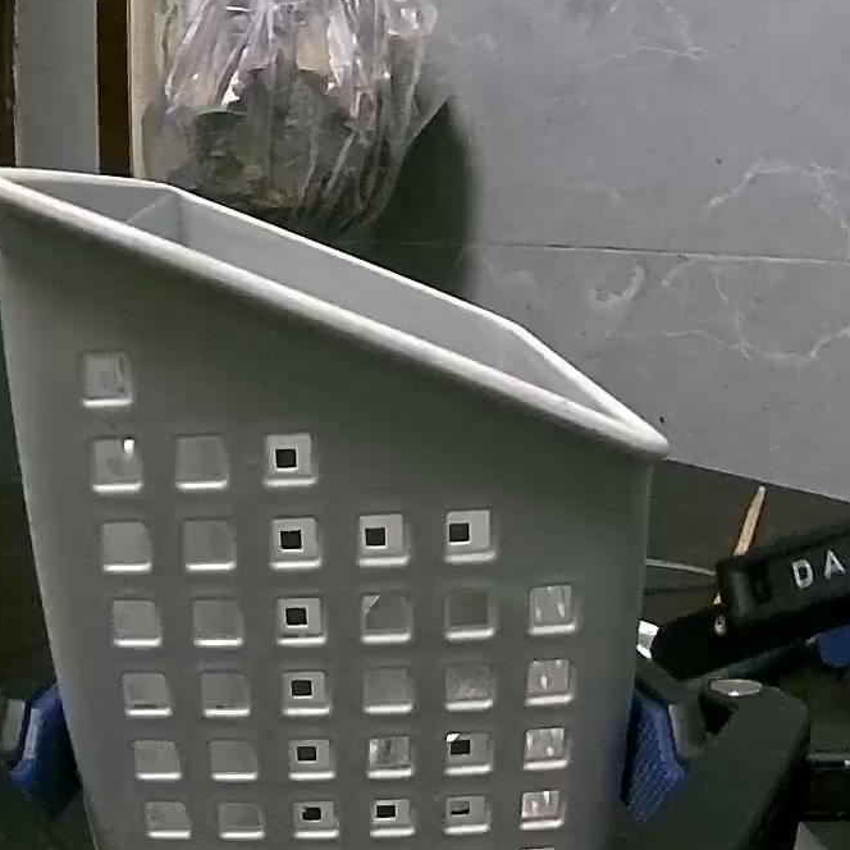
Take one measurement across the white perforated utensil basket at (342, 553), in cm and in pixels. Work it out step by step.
Physical span ≈ 6.8 cm
Opposite edges: (33, 547), (643, 545)
Span in the image = √((643 − 33)² + (547 − 545)²) = 610 px
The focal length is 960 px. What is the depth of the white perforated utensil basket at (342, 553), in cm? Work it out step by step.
Distance from the camera = focal length × physical span ÷ span in the image = 960 × 6.8 ÷ 610 = 10.7 cm
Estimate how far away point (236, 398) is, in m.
0.10
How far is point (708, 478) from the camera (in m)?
0.58
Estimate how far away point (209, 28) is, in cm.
64.3
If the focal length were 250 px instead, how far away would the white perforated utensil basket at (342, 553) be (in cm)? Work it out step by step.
Distance from the camera = focal length × physical span ÷ span in the image = 250 × 6.8 ÷ 610 = 2.8 cm
